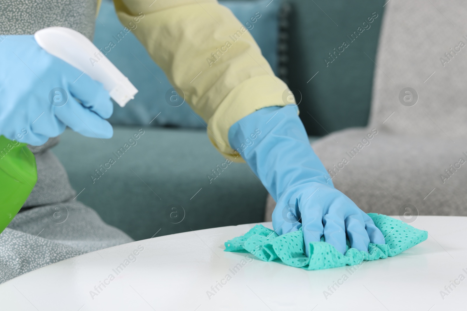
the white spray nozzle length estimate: 0.115m
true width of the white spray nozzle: 0.028m
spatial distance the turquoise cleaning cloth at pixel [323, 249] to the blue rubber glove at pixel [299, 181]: 0.166m
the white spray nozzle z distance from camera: 0.674m
